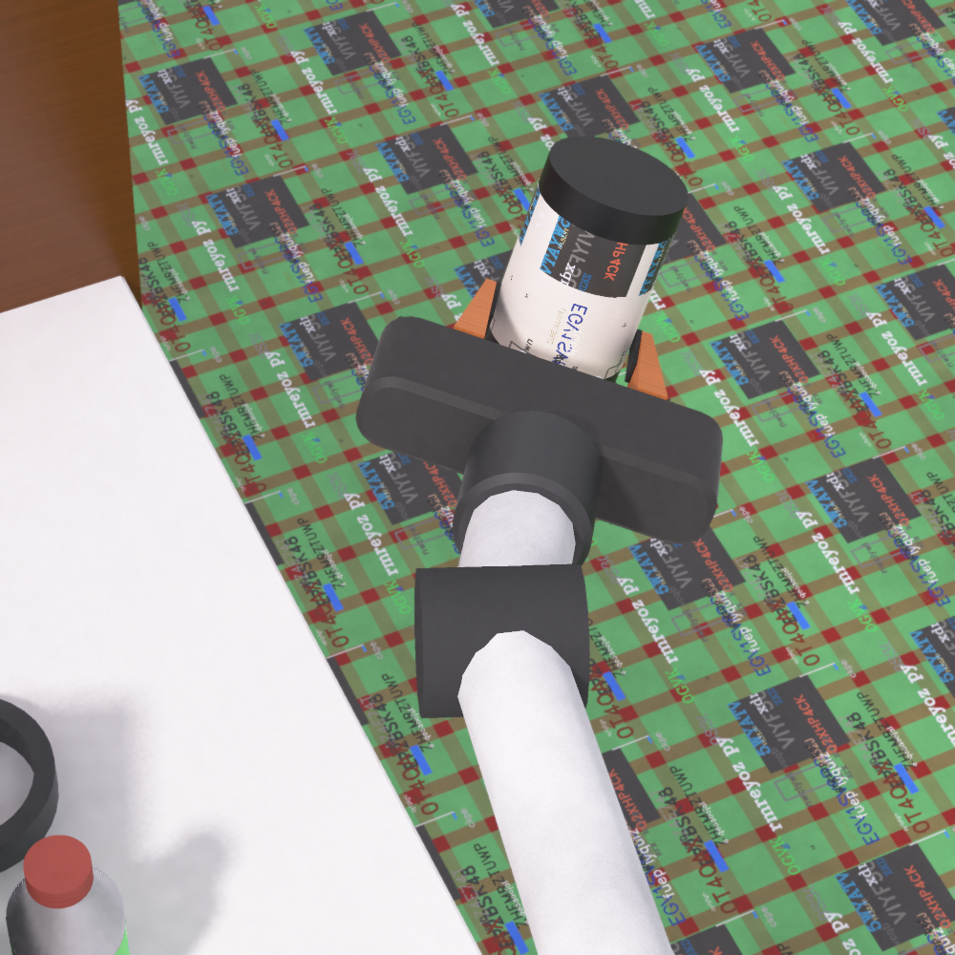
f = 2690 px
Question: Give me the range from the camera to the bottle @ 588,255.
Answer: Roughly 1.15 meters.

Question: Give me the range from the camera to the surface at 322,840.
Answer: Roughly 1.37 meters.

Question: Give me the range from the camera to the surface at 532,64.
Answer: Roughly 3.01 meters.

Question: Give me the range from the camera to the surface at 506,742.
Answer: Roughly 0.93 meters.

